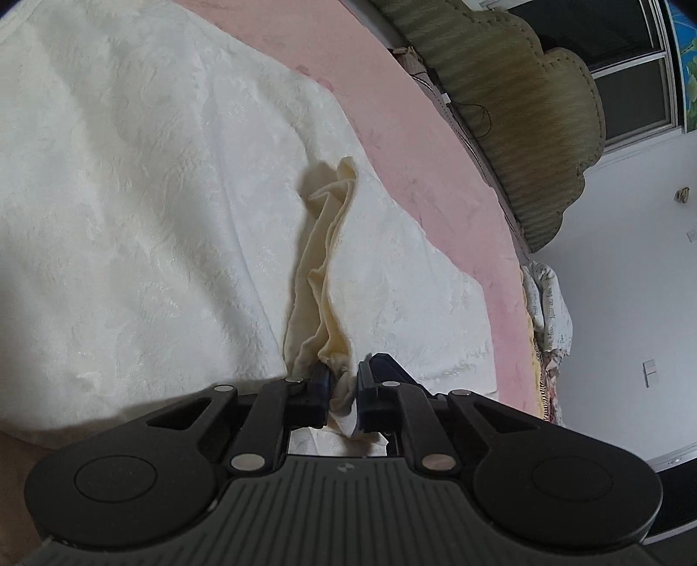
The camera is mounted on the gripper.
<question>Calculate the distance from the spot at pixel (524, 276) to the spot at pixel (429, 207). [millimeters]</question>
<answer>934</answer>
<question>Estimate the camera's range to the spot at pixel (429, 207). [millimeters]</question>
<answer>390</answer>
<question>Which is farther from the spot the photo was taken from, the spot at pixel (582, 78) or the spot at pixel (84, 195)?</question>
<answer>spot at pixel (582, 78)</answer>
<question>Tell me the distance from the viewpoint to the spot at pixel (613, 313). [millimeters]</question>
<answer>1614</answer>
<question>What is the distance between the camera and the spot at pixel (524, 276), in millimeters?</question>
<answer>1120</answer>
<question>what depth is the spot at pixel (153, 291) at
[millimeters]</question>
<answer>101</answer>
